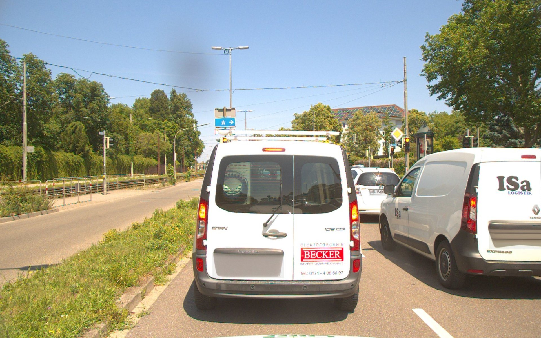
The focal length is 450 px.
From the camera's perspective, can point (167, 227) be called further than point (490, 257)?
Yes

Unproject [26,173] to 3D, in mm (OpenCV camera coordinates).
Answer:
(-22568, 610, 41239)

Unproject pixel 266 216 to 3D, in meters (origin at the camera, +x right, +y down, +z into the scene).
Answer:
(-0.08, 0.46, 4.36)

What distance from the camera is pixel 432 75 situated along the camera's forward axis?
4073 centimetres

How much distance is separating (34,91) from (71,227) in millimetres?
35087

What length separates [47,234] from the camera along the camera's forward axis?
10749 mm

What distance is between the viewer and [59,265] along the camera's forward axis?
6.47m

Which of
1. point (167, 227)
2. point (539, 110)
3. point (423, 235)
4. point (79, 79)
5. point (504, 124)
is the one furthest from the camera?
point (79, 79)

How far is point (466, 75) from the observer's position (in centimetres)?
4404

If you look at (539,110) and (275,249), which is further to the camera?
(539,110)

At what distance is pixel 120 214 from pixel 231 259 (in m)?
12.3

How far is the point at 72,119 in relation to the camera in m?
64.4

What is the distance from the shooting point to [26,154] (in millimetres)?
41353

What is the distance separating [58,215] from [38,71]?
3198cm

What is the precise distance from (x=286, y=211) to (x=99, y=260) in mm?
3473

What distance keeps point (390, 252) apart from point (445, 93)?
37.3 meters

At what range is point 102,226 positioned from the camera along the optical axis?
39.7ft

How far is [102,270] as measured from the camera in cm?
576

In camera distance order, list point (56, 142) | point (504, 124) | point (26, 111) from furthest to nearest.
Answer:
point (504, 124)
point (56, 142)
point (26, 111)

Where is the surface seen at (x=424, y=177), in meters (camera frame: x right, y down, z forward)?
(2.34, 0.17, 7.12)

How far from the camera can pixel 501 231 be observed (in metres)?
5.41

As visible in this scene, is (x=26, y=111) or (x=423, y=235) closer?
(x=423, y=235)

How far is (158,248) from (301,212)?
3.60 metres
